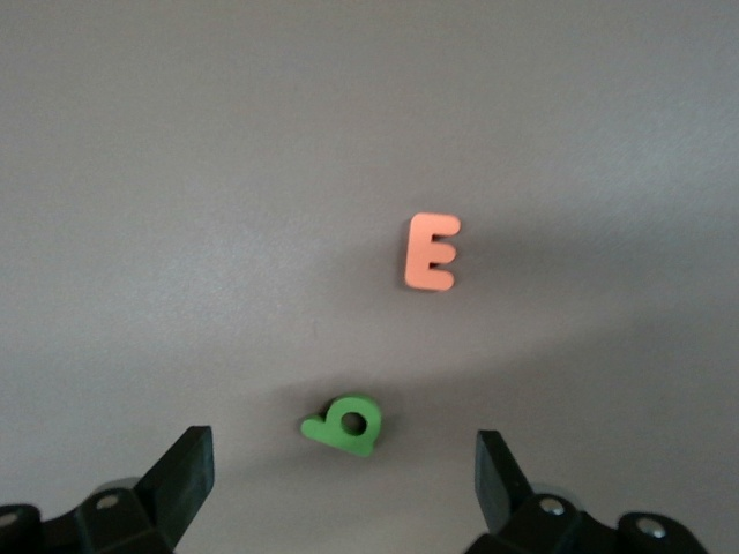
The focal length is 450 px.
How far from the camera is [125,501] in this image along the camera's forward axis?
104 millimetres

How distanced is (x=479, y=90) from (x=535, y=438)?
15.5cm

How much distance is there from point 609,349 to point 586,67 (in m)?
0.123

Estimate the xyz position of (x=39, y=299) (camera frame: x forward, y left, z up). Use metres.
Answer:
(0.205, 0.154, -0.008)

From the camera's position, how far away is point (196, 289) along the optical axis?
0.202 meters

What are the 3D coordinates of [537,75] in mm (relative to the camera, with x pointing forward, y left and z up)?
(193, -71, 90)

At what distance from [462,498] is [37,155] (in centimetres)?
24.8

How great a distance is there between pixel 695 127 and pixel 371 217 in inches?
5.71

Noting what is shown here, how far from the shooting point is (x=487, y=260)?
19.6 cm

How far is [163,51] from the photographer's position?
0.198 metres

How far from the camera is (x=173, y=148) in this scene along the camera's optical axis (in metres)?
0.200

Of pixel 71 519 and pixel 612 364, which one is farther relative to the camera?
pixel 612 364

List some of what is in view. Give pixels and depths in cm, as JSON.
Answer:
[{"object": "green letter", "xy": [343, 424], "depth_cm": 19.9}]

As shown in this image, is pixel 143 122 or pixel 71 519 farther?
pixel 143 122

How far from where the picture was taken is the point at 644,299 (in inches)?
7.65

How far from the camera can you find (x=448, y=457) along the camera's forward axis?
20.0cm

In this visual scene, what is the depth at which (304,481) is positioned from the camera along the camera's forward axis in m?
0.203
